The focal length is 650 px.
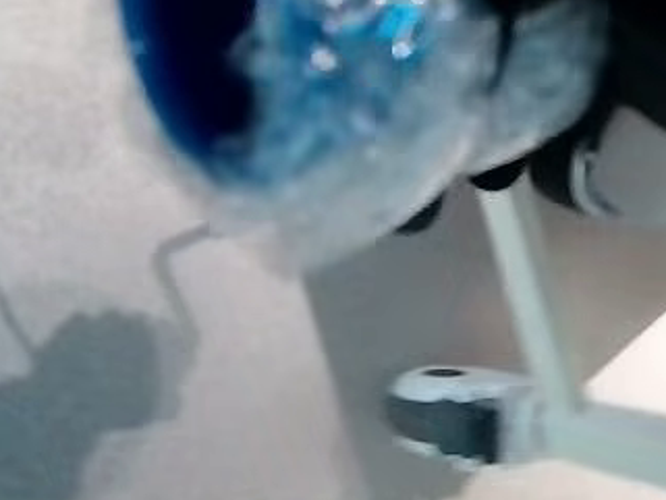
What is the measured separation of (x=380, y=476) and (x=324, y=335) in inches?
6.11

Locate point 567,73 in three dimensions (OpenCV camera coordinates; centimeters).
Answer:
(3.5, -2.7, 9.5)

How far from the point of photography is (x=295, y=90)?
2.94 inches

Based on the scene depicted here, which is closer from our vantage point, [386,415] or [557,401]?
[557,401]

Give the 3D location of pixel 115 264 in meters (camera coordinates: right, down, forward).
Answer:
(-0.173, 0.010, 0.540)

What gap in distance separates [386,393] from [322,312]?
11.1cm

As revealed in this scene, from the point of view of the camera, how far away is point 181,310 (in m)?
0.56

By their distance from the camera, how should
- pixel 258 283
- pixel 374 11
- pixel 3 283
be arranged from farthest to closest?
pixel 258 283, pixel 3 283, pixel 374 11

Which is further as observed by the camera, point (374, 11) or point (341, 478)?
point (341, 478)

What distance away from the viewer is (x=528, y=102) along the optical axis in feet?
0.32

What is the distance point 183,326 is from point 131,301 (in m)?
0.05

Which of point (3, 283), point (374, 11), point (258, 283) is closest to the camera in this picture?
point (374, 11)

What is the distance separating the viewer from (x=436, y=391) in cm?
60.1

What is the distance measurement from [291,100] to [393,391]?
23.50 inches

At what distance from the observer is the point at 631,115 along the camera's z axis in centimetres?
9.5

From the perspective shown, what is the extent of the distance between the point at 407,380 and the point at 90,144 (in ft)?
1.18

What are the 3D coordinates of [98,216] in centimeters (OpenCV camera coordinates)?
(-18.5, -2.8, 53.7)

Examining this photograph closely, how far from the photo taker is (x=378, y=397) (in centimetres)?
66.2

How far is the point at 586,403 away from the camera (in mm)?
534

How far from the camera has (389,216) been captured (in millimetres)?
104

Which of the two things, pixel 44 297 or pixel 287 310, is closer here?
pixel 44 297

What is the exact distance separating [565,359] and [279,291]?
0.854 feet

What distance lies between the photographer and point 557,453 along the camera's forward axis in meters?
0.55
